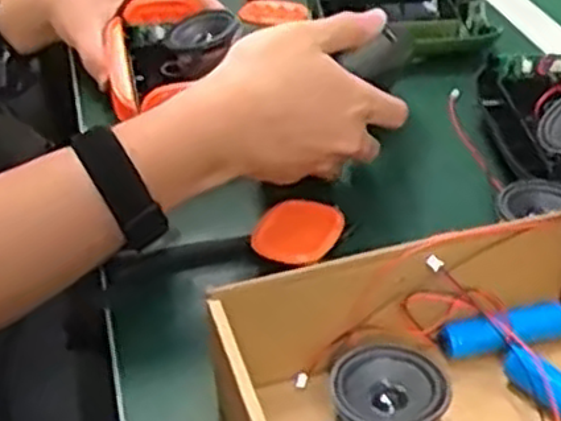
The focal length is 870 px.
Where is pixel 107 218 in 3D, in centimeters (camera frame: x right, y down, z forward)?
(-8.9, 0.4, 45.3)

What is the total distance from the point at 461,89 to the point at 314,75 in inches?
10.20

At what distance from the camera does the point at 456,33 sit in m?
0.732

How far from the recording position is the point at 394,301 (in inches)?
16.91

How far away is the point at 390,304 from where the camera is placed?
43.0cm

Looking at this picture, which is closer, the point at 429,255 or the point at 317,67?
the point at 429,255

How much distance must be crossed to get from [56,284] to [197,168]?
0.095 metres

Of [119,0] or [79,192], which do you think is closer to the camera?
[79,192]

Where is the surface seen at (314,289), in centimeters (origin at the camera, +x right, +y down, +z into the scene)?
(1.6, 3.8, 41.5)

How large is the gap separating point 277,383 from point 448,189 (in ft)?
0.922

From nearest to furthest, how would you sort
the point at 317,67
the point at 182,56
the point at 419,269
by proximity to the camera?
the point at 419,269, the point at 317,67, the point at 182,56

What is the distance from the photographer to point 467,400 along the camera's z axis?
434 mm

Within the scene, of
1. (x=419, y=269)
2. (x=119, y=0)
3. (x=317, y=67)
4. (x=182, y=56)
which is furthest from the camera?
(x=119, y=0)

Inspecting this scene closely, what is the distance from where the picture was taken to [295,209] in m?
0.533

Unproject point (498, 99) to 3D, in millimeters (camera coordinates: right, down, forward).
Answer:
(163, -83, 652)

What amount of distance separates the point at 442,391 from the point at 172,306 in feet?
0.598

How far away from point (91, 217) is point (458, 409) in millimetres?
209

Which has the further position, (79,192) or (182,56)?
(182,56)

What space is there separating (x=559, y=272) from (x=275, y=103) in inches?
6.96

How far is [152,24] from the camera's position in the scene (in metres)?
0.714

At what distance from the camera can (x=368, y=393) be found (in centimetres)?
40.4

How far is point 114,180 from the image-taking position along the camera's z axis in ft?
1.481

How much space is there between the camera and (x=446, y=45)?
73.2cm
